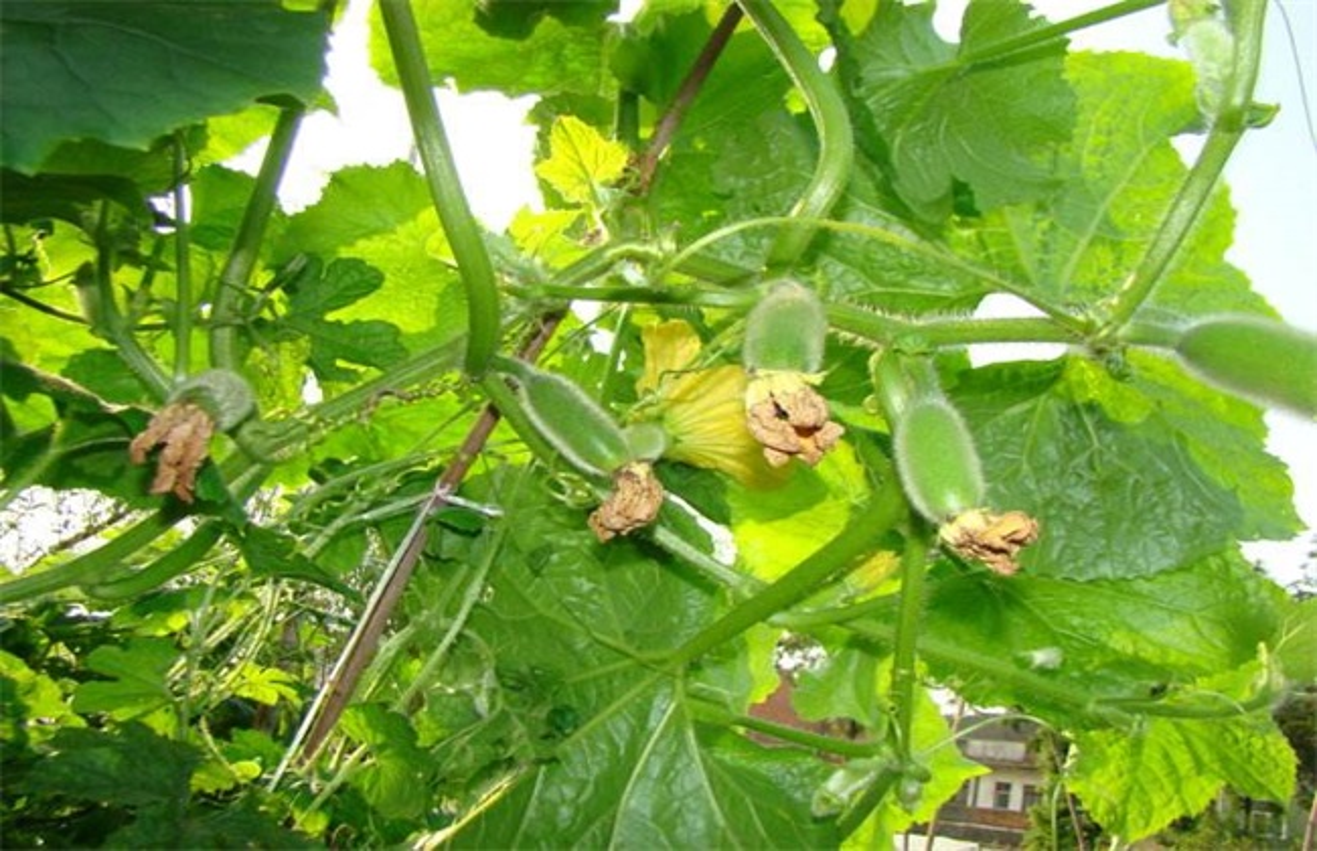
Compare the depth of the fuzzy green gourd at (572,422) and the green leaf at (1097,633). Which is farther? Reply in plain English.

The green leaf, by depth.

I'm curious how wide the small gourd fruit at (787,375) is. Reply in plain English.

Something like 24 millimetres.

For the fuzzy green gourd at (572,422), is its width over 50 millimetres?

no

